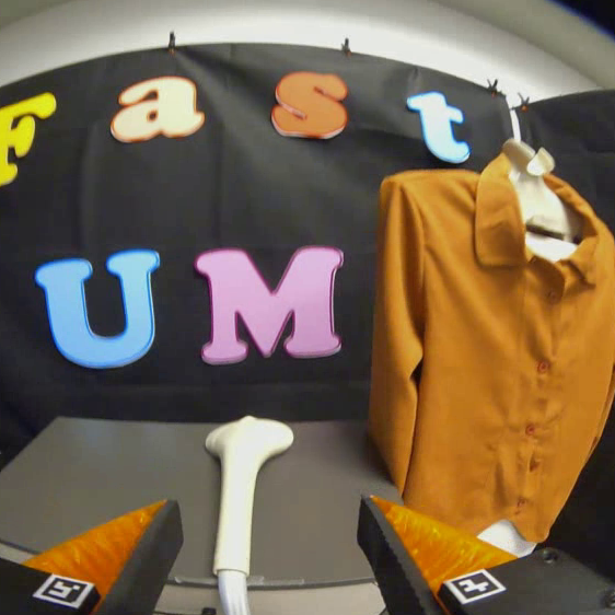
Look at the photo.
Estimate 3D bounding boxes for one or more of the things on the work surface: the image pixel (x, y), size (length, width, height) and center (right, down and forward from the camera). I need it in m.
white garment steamer head: [242, 445], [0.230, 0.104, 0.055], [-0.085, 0.214, 0.345] m

